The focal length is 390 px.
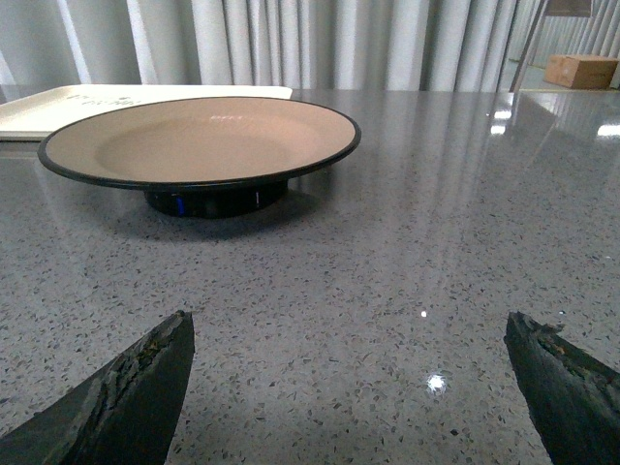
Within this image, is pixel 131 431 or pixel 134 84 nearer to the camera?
pixel 131 431

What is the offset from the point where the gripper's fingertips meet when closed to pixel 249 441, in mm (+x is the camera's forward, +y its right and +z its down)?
(31, -29, 47)

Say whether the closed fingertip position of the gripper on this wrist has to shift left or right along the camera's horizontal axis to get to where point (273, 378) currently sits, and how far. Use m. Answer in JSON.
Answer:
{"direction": "left", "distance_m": 0.022}

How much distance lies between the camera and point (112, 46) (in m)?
0.702

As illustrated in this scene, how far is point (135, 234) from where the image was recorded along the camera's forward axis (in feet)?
0.820

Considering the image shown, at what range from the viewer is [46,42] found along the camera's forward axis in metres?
0.713

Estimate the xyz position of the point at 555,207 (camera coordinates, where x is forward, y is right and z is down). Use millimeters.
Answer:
(285, 183, -22)

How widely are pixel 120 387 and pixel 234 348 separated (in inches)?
3.86

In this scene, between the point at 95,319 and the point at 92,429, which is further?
the point at 95,319

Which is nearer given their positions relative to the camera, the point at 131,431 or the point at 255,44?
the point at 131,431

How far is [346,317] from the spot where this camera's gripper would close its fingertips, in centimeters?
8.5

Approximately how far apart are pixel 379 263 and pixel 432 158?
19.8cm

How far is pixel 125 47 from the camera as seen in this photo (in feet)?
2.334

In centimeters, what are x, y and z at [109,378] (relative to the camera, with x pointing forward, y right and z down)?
(7.3, -3.8, 2.7)

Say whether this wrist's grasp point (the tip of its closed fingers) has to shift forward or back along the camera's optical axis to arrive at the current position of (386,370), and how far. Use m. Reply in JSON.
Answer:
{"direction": "forward", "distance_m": 0.056}

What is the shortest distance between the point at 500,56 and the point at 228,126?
1.816ft

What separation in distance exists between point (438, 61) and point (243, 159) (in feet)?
1.754

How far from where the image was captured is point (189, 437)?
132 mm

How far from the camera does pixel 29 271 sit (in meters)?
0.214

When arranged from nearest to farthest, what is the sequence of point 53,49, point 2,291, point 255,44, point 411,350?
point 411,350
point 2,291
point 255,44
point 53,49

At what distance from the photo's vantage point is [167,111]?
1.145ft

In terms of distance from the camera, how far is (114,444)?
0.069 m

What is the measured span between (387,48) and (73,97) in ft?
1.768

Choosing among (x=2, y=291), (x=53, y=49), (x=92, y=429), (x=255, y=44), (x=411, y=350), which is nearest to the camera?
(x=92, y=429)

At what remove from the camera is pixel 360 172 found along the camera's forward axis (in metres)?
0.344

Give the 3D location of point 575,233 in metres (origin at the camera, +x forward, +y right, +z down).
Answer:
(0.251, 0.174, -0.002)

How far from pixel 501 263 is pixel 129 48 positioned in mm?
759
